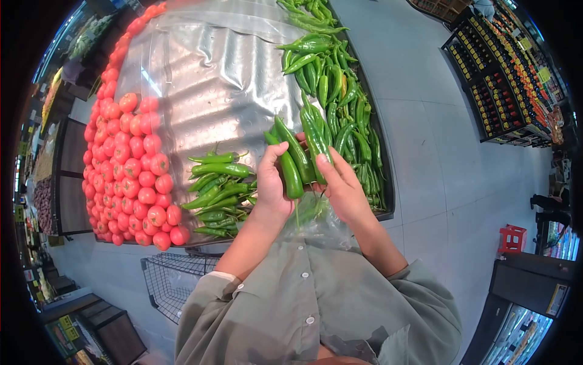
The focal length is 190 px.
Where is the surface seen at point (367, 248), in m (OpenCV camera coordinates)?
(0.131, 0.112, 0.330)

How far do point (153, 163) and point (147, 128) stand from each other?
0.11m

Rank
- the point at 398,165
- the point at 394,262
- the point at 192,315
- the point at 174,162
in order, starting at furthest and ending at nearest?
1. the point at 398,165
2. the point at 174,162
3. the point at 394,262
4. the point at 192,315

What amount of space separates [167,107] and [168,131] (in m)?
0.08

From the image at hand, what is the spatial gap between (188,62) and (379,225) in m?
0.67

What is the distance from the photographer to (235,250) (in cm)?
32.1

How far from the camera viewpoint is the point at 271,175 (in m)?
0.28

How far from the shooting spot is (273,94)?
0.49 meters

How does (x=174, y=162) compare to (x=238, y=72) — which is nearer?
(x=238, y=72)

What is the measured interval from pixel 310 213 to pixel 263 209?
0.694 feet

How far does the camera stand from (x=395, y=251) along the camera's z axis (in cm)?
33.1

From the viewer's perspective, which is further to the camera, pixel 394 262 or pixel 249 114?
pixel 249 114

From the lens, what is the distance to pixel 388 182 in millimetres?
575

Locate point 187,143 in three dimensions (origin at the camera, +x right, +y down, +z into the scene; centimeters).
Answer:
(-34.8, -14.7, 50.2)

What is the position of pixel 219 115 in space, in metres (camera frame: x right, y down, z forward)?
(-0.227, -0.216, 0.475)

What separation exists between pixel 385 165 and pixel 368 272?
425mm

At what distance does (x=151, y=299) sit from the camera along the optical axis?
77.6 cm

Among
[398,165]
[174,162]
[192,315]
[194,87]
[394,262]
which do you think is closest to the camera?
[192,315]

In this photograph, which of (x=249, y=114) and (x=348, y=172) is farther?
(x=249, y=114)

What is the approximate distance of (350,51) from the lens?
1.998 feet

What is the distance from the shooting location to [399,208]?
5.036 ft

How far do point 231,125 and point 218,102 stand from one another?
8.0 cm

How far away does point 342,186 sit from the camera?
0.27 metres
